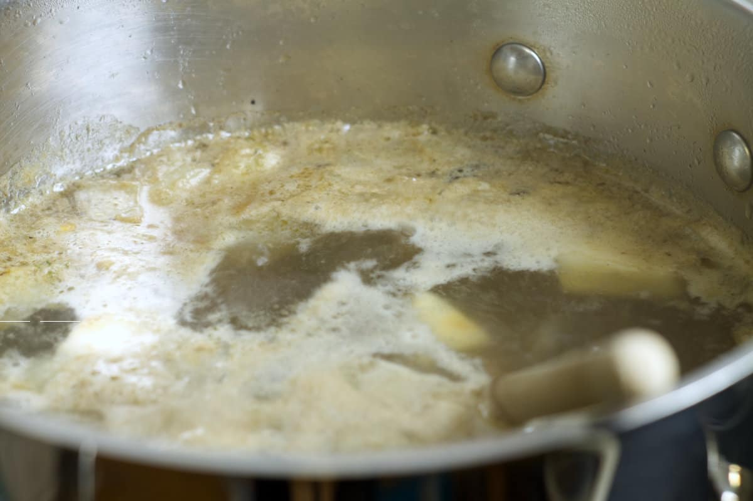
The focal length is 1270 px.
the depth at the pale chunk of food at x=617, y=274 in centimeters? A rough figure will do. Answer in a sentence. Answer: The camera is 41 centimeters from the pale chunk of food at x=617, y=274.
In this picture, how far from the camera is the wooden spoon handle at x=590, y=377 in centimeters? A rough figure will do. Tell me briefly. Answer: 29 centimeters, roughly.
Measure how far the pale chunk of food at x=617, y=274 and the wooden spoon handle at x=590, y=377 are from each other. Measure in centimeters. A rough figure will do. Tell me briefly. Answer: Around 12 centimeters.
